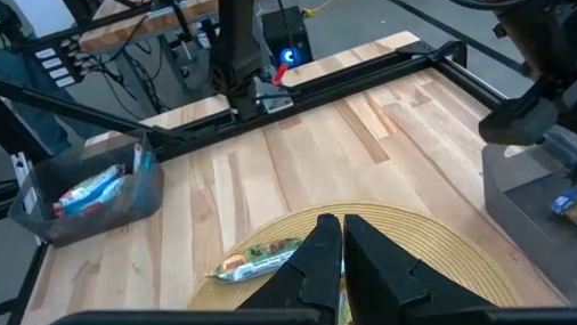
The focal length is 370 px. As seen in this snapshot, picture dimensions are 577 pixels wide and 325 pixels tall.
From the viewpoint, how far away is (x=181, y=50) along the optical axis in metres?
2.980

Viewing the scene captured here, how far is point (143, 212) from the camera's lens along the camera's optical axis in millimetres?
583

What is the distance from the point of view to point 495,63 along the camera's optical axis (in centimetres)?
213.7

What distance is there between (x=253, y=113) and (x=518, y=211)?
0.467 meters

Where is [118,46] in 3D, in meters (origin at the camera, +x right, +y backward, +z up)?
(-0.676, -1.528, 0.463)

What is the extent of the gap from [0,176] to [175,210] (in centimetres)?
275.8

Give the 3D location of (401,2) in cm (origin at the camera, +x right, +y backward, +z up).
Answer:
(96.2, -309.6, 134.8)

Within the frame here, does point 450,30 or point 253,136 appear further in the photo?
point 450,30

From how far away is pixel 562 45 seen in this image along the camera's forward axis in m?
0.257

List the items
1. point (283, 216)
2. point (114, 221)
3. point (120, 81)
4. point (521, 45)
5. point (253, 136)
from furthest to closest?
point (120, 81)
point (253, 136)
point (114, 221)
point (283, 216)
point (521, 45)

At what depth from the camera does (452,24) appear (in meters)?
2.627

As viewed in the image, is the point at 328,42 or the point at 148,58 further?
the point at 328,42

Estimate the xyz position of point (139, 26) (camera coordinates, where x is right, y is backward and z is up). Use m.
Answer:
(-0.580, -1.502, 0.532)

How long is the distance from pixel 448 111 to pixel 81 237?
60.9 centimetres

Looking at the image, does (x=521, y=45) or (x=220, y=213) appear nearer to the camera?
(x=521, y=45)

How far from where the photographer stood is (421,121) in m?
0.586

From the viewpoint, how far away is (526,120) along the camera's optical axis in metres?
0.261

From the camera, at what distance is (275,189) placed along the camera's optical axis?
0.558 m

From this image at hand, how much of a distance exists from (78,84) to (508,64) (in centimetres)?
244.4

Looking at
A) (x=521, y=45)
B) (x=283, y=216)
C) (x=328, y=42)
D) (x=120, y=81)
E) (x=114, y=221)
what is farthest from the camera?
(x=328, y=42)

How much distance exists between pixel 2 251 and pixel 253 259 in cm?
217.1

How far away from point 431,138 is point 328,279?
20.87 inches

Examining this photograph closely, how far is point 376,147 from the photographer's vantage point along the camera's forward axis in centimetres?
56.7
